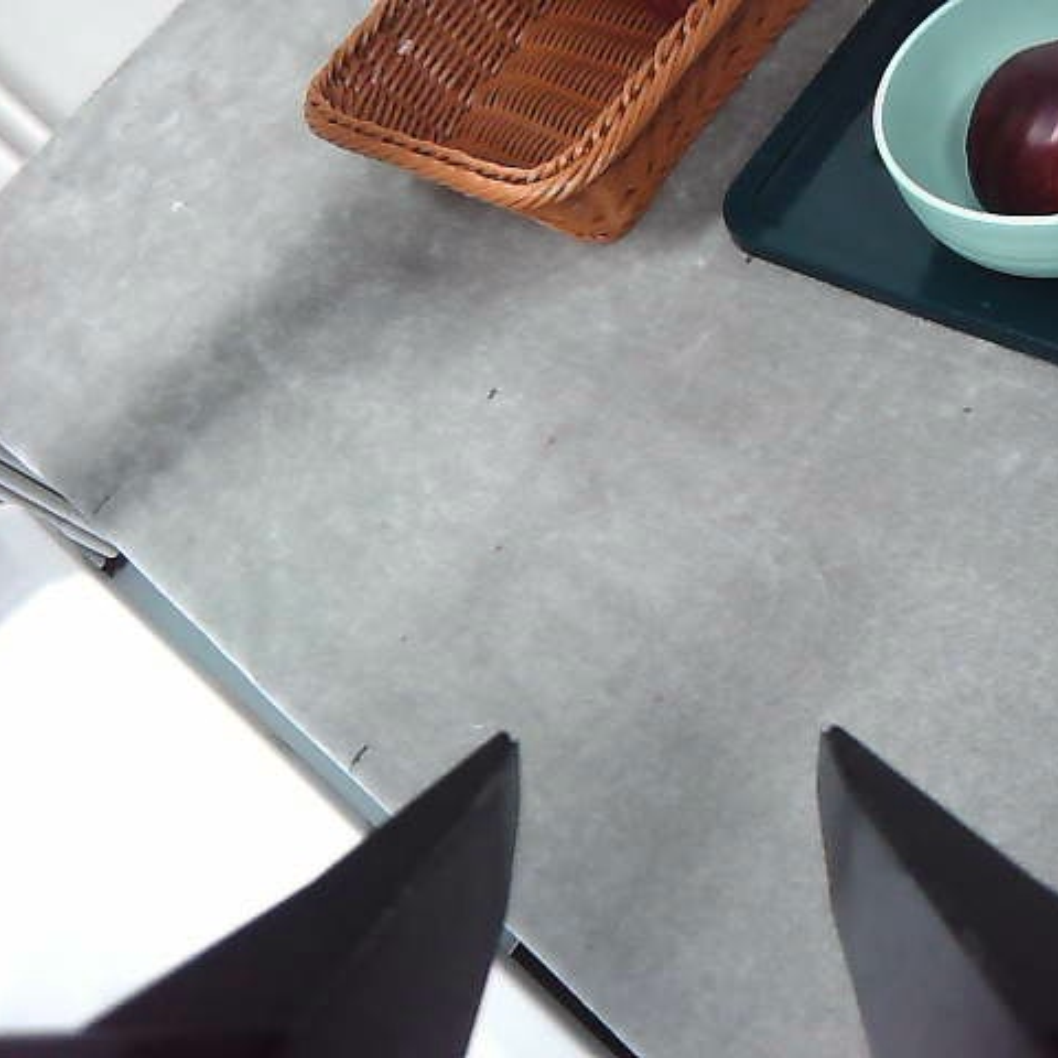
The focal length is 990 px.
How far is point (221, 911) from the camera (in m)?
0.36
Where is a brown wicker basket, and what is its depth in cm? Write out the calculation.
Position in the image: (554, 111)
Edge pixels: (307, 120), (706, 120)
Apparent size = 706 − 307 = 399 px
Real size ≈ 18.4 cm
Depth = focal length × real size ÷ apparent size = 990 × 18.4 ÷ 399 = 45.7 cm
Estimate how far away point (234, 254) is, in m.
0.55
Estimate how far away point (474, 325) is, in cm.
45.1
